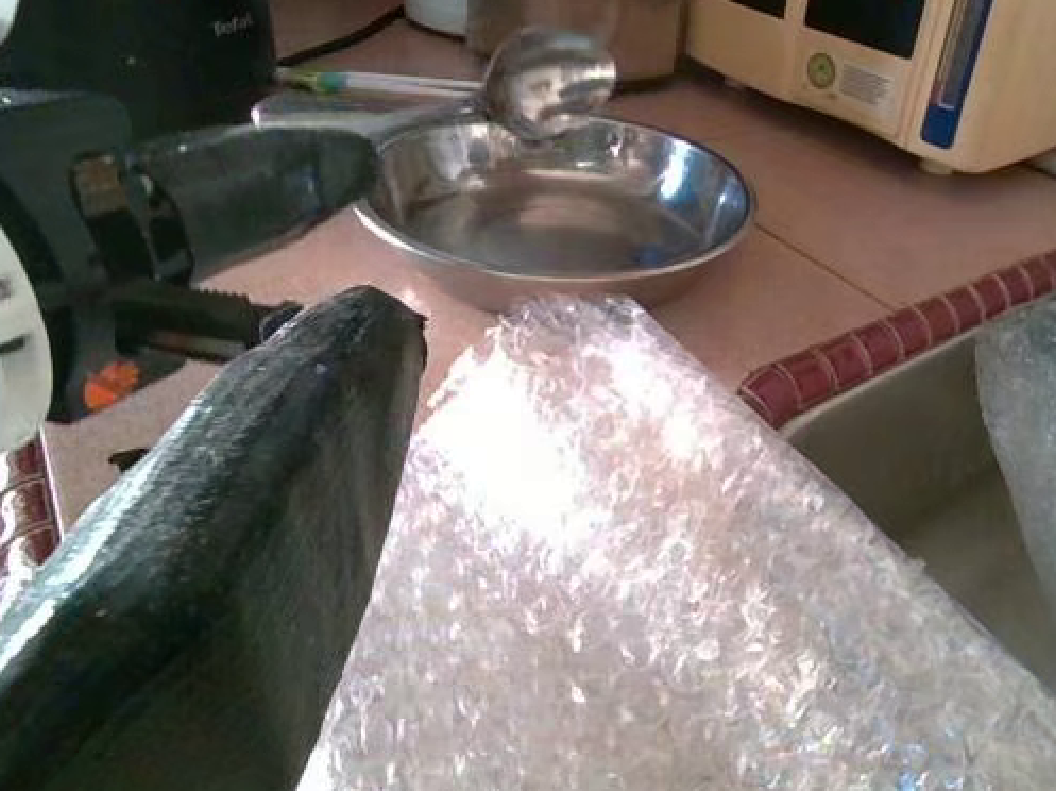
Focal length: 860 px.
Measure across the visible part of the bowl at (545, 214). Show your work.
True span ≈ 15.1 cm
Edges: (362, 218), (753, 211)
Span in pixels = √((753 - 362)² + (218 - 211)²) = 391 px
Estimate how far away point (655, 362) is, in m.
0.227
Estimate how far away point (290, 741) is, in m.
0.067
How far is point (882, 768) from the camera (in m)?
0.147
